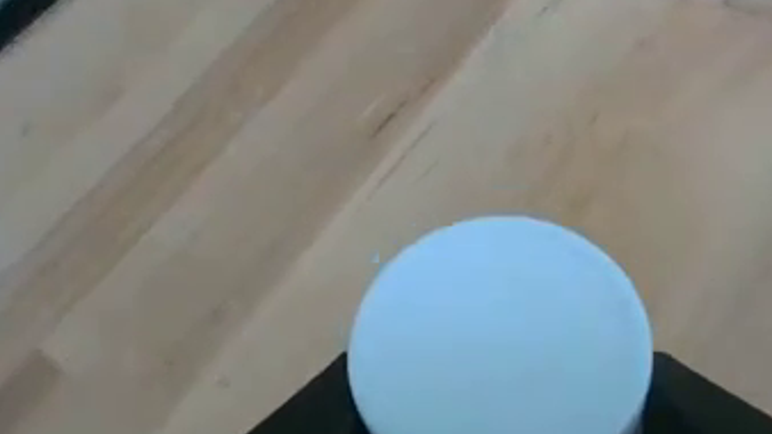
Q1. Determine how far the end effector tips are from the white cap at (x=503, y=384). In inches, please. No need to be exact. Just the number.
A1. 1

